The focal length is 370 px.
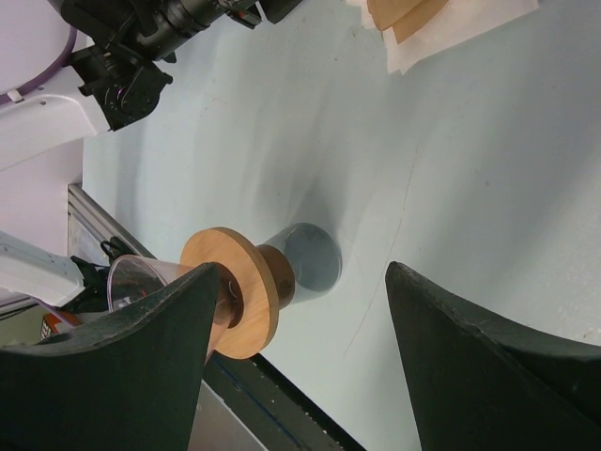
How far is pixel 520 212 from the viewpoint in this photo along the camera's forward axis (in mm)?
300

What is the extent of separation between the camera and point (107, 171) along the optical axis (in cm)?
70.9

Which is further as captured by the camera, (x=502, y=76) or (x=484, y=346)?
(x=502, y=76)

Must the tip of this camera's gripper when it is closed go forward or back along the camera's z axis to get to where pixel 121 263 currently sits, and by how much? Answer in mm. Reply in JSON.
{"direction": "forward", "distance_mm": 128}

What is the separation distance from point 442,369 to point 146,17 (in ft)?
1.28

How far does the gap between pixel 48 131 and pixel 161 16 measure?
15.9cm

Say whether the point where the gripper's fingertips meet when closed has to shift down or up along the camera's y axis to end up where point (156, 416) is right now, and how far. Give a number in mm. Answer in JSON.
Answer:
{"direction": "down", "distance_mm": 29}

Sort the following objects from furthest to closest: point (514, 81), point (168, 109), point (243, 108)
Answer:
point (168, 109) > point (243, 108) > point (514, 81)

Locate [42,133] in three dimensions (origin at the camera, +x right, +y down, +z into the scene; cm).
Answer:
(-25.8, -9.2, 35.7)

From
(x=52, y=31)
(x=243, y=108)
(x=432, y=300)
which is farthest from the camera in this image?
(x=52, y=31)

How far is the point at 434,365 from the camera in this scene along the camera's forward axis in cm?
9.6

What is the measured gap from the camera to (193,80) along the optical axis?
51.0 centimetres

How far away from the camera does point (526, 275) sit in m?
0.31

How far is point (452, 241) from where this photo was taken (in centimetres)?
33.8

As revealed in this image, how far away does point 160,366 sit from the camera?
0.297ft

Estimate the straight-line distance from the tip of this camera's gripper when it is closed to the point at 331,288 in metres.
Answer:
0.29

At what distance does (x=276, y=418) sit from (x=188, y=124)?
0.45 metres

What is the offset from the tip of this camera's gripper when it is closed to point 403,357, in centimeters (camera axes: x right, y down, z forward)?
(3.5, 2.8, -2.4)

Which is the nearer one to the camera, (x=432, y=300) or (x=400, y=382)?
(x=432, y=300)

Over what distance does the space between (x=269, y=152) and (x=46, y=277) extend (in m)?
0.36

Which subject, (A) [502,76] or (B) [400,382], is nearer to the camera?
(A) [502,76]

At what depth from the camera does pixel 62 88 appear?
0.35 metres

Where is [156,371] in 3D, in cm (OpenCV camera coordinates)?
(-3.6, 3.5, 8.9)

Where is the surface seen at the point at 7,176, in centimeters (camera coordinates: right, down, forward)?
(-60.1, -10.5, 73.5)

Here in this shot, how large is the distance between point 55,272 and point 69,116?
10.23 inches

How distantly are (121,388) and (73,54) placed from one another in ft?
1.35

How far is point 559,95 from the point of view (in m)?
0.27
